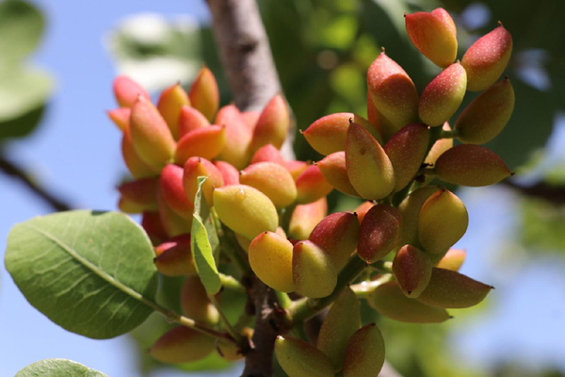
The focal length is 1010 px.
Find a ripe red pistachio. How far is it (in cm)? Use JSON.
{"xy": [471, 166], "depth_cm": 27.2}
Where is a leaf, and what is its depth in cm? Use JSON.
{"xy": [84, 270], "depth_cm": 31.6}
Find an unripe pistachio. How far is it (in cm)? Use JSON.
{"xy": [404, 306], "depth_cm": 29.6}
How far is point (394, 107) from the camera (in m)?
0.276
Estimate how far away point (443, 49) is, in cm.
28.0
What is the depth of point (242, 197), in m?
0.286
